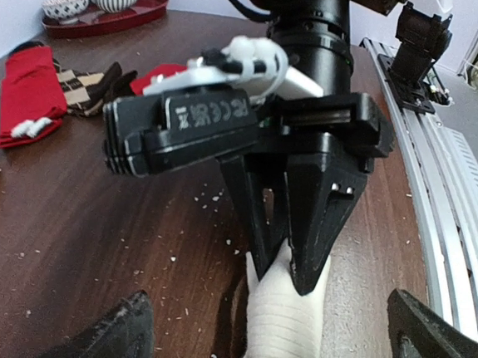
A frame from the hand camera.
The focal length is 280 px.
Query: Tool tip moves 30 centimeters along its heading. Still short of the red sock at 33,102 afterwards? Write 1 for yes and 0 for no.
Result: 0
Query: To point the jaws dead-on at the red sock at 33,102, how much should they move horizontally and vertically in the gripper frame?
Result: 26.4 centimeters to the left and 5.5 centimeters up to line up with the red sock at 33,102.
